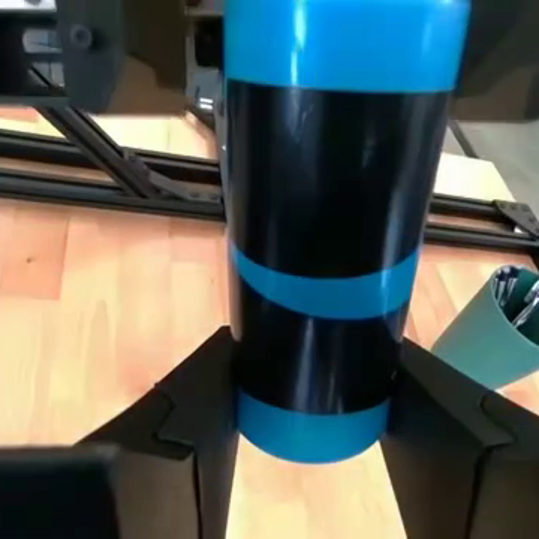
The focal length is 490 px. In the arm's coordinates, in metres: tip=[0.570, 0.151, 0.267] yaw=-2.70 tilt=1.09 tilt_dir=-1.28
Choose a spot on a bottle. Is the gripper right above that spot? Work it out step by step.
Bottle: pixel (334, 210)
Spot straight below the gripper: (310, 348)
Gap right in the picture: about -0.012 m (measured parallel to the ground, though from here the point appears right of the landing spot)
Gap up in the picture: about -0.005 m (measured parallel to the ground, though from here the point appears above the landing spot)
Picture right, in the arm's axes = (cos(yaw), sin(yaw)) = (cos(-2.70), sin(-2.70)) = (-0.904, -0.427)
Picture up, in the arm's axes = (-sin(yaw), cos(yaw)) = (0.427, -0.904)
Move = gap right * picture right + gap up * picture up = -0.012 * (-0.904, -0.427) + (-0.005) * (0.427, -0.904) = (0.009, 0.010) m
New position = tip + move = (0.570, 0.151) + (0.009, 0.010) = (0.579, 0.161) m
Distance to move = sqrt(0.009^2 + 0.010^2) = 0.013 m
Lined up (within 0.02 m)? 0.013 < 0.02, so yes
